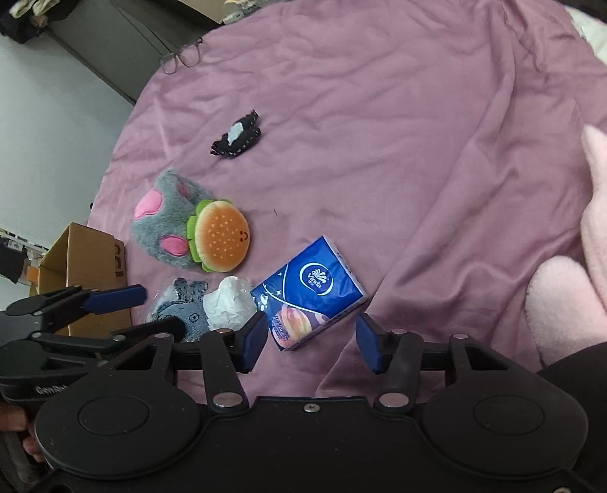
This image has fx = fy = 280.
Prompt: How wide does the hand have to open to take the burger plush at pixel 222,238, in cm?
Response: 5.4 cm.

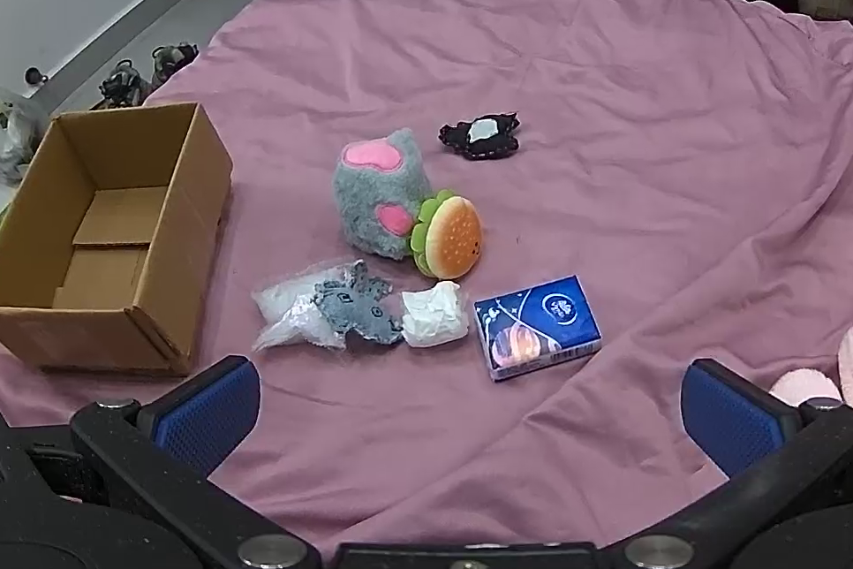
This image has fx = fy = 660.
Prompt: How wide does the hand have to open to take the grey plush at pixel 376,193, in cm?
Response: 6.8 cm.

